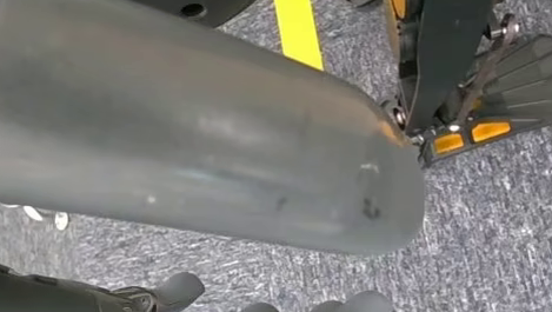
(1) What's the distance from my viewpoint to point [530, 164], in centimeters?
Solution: 66 centimeters
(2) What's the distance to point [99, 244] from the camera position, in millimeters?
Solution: 1183 millimeters
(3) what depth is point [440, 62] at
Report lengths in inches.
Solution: 19 inches
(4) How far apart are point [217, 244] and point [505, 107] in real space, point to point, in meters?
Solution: 0.54 meters
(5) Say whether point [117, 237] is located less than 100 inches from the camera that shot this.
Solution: yes
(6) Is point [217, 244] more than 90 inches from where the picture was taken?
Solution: no
